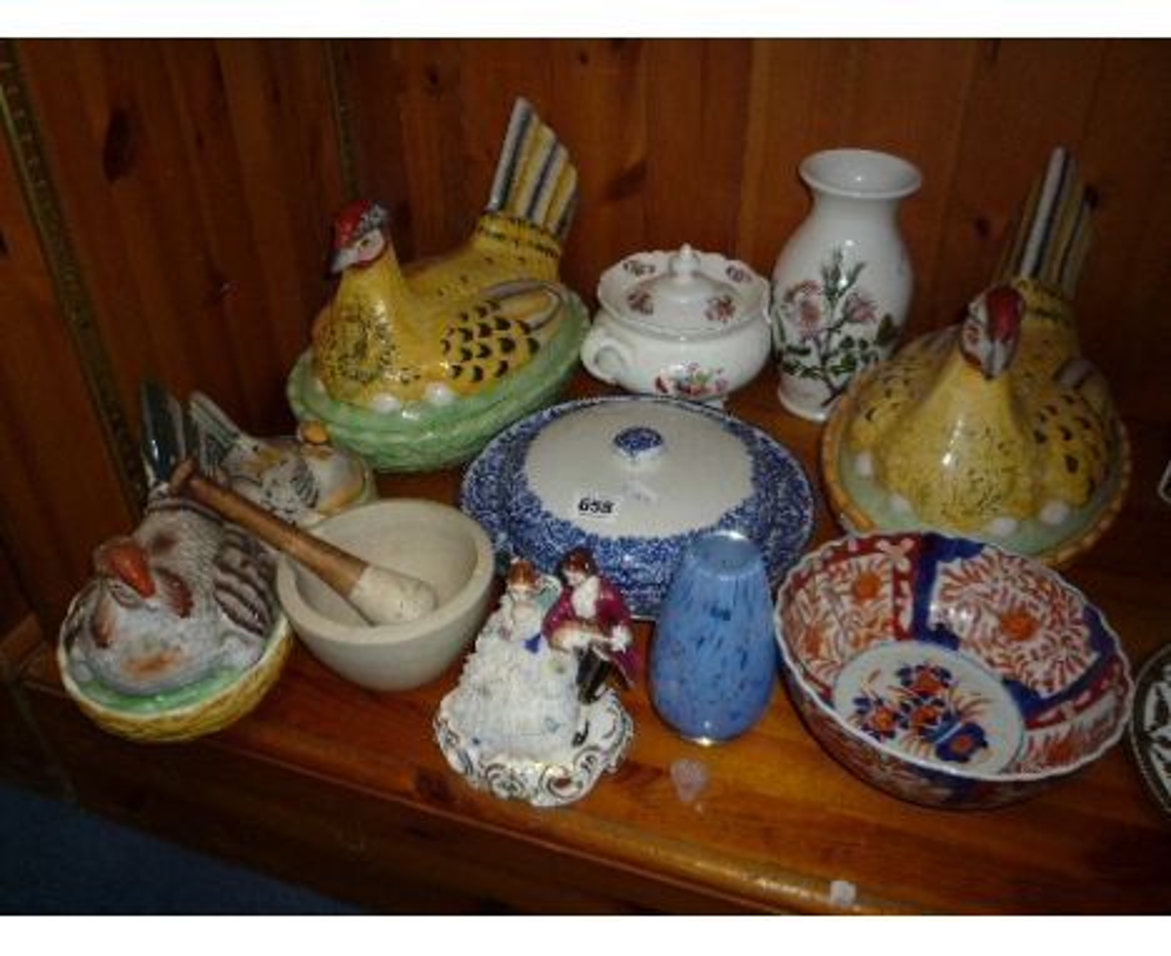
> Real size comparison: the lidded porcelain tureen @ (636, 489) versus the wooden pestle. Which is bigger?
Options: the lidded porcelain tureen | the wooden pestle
the lidded porcelain tureen
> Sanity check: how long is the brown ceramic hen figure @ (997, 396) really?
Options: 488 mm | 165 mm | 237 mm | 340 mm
237 mm
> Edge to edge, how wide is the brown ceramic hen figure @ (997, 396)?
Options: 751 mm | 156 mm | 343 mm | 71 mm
156 mm
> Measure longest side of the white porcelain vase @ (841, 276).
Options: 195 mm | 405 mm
195 mm
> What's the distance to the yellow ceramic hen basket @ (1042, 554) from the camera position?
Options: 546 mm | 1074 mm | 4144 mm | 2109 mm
1074 mm
